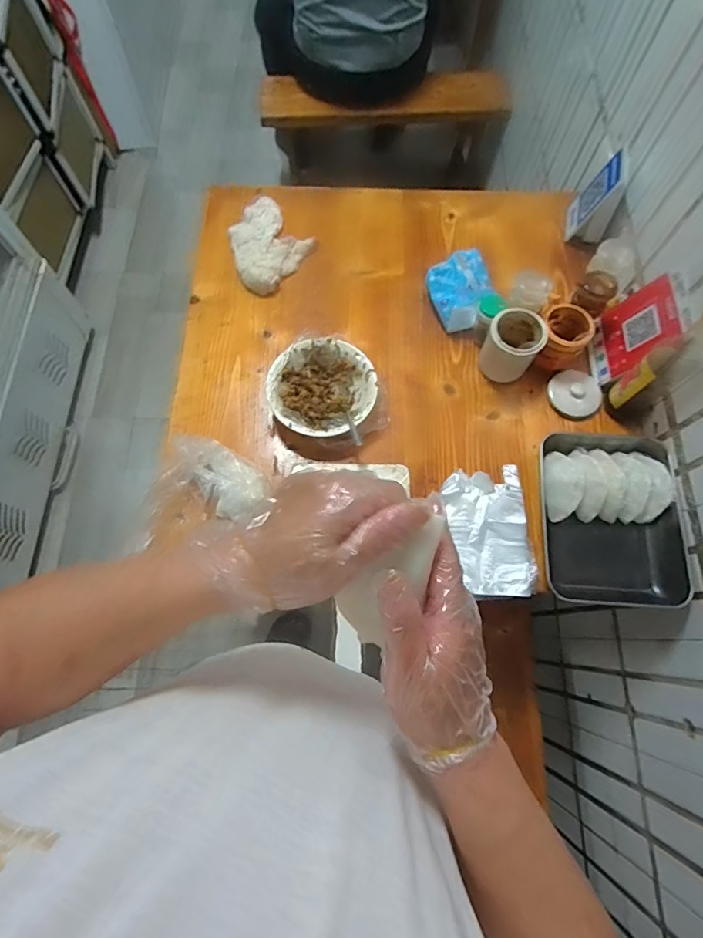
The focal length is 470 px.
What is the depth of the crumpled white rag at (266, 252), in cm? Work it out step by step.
Endpoints: (312, 237), (256, 295)
True size ≈ 15.0 cm
Apparent size = √((312 - 256)² + (295 - 237)²) = 81 px
Depth = focal length × true size / apparent size = 470 × 15.0 / 81 = 87.0 cm
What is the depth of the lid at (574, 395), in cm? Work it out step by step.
Endpoints: (546, 394), (602, 394)
True size ≈ 9.4 cm
Apparent size = 602 - 546 = 56 px
Depth = focal length × true size / apparent size = 470 × 9.4 / 56 = 78.9 cm
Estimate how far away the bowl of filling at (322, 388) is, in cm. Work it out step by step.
Endpoints: (264, 388), (379, 388)
True size ≈ 18.6 cm
Apparent size = 379 - 264 = 115 px
Depth = focal length × true size / apparent size = 470 × 18.6 / 115 = 76.0 cm
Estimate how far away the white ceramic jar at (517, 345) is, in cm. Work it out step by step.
Endpoints: (534, 312), (485, 378)
True size ≈ 13.4 cm
Apparent size = √((534 - 485)² + (378 - 312)²) = 82 px
Depth = focal length × true size / apparent size = 470 × 13.4 / 82 = 76.8 cm
